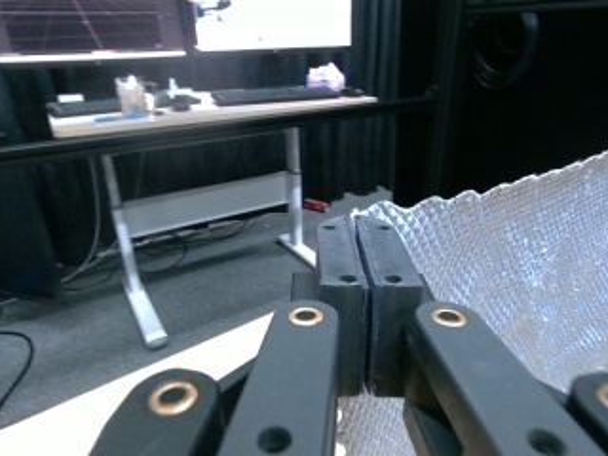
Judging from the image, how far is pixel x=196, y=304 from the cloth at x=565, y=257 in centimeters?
About 153.1 centimeters, straight-line.
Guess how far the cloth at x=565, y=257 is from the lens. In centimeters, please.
The cloth at x=565, y=257 sits about 17.9 centimeters away.
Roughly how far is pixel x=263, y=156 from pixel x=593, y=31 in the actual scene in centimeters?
Best guess: 142.6 centimeters.
